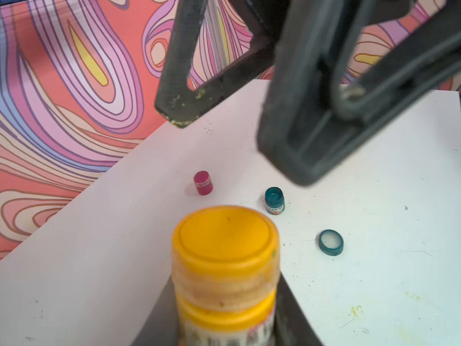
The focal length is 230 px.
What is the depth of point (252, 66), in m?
0.113
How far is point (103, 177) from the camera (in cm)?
59.3
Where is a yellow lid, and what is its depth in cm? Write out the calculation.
Pixel: (226, 239)
Endpoints: (172, 259), (278, 257)
Size in the image = √((278 - 172)² + (259 - 257)²) = 106 px
Physical size ≈ 3.0 cm
Distance = focal length × physical size / size in the image = 230 × 3.0 / 106 = 6.5 cm
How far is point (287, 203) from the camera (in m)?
0.415
